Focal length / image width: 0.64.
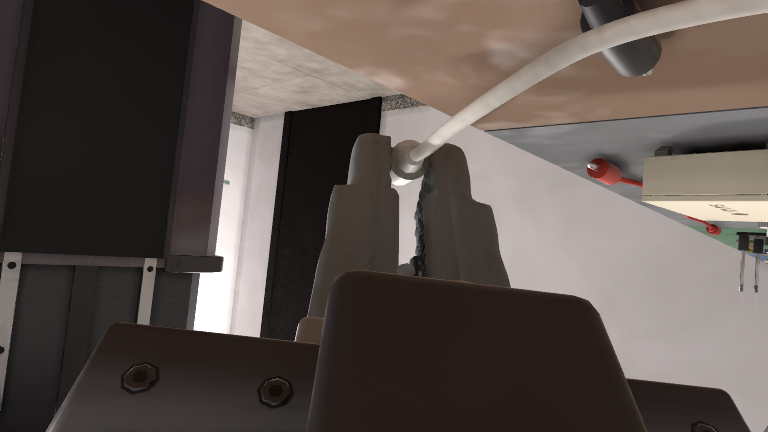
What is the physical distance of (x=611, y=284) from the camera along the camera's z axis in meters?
2.01

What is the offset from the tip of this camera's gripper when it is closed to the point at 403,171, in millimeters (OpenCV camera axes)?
(-1, -1, -11)

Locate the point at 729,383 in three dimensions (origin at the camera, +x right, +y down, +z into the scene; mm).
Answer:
(1194, 579, 1724)

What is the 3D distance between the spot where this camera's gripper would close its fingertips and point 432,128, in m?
2.58

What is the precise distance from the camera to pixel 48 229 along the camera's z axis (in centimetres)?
37.1

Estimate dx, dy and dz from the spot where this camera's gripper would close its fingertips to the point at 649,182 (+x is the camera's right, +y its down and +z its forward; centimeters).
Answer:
(12.5, -0.4, 8.8)

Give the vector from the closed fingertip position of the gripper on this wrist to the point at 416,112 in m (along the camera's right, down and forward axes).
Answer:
(0.174, -0.562, 2.613)

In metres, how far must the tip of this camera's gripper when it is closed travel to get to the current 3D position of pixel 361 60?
0.05

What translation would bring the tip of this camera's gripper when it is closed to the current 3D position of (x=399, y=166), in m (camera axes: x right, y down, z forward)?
(-0.002, -0.002, -0.013)

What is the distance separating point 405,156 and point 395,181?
2.6 cm

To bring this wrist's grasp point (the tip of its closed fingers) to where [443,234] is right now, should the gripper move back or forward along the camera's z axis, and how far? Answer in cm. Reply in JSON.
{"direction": "back", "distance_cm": 4.3}

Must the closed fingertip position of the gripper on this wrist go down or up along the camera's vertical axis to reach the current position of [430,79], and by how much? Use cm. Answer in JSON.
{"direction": "up", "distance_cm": 3.8}

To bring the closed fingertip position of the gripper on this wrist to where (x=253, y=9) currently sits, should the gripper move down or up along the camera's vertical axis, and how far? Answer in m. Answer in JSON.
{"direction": "up", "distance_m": 0.046}

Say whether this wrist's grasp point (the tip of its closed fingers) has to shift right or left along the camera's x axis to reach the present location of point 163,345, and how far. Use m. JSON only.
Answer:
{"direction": "left", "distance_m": 0.037}

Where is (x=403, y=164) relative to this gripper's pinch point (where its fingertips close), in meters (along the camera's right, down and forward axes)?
(-0.001, -0.002, -0.017)

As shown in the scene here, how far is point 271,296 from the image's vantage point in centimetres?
340.2

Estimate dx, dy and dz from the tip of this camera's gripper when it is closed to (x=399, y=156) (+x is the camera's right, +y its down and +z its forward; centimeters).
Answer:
(-0.2, -0.5, -1.5)

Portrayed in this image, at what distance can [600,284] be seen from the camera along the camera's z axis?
80.18 inches
